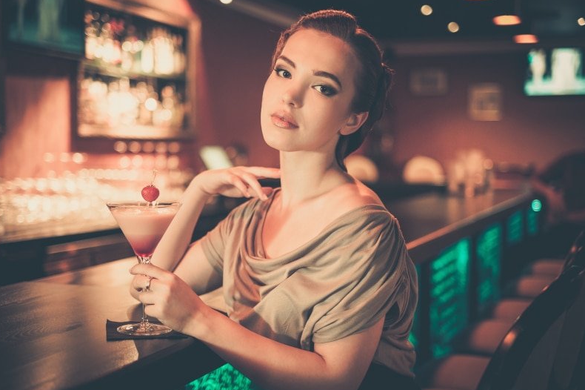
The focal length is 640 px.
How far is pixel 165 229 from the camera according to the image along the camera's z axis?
4.83 feet

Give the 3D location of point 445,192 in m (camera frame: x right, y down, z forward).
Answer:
(1.32, -0.02, 5.56)

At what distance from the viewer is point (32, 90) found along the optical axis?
463cm

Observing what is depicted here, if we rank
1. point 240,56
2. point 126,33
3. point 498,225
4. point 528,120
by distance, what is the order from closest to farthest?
point 498,225 → point 126,33 → point 240,56 → point 528,120

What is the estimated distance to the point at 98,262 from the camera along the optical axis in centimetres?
368

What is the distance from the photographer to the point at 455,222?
3.27 metres

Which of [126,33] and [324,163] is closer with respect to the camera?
[324,163]

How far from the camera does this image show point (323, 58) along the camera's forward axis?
1504 millimetres

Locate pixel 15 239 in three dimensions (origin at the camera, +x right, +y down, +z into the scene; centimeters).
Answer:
(-142, 22, 327)

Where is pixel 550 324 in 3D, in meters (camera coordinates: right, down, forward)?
(0.47, 0.24, 1.17)

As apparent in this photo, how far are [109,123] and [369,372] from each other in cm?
419

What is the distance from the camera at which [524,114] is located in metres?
10.9

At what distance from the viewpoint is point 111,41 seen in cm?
517

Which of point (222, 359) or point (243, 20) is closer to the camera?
point (222, 359)

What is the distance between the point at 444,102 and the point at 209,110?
5830 millimetres

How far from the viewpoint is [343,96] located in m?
1.53

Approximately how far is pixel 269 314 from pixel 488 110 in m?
10.5

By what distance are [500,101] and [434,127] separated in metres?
1.21

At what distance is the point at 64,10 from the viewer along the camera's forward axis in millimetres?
4520

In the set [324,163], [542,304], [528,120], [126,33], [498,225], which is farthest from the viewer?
[528,120]

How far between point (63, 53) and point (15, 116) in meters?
0.56

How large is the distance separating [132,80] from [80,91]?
69 centimetres

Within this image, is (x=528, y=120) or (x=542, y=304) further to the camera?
(x=528, y=120)
